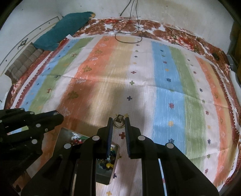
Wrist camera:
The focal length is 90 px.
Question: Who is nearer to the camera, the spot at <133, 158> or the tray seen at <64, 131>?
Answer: The spot at <133, 158>.

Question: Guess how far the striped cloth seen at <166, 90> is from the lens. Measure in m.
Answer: It's about 0.294 m away.

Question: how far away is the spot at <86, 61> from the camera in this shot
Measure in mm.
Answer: Around 384 mm.

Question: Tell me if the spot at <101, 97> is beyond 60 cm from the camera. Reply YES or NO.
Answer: NO

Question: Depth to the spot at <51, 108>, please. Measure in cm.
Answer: Roughly 26.4 cm.

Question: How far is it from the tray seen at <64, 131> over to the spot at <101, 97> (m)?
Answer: Around 0.154 m.

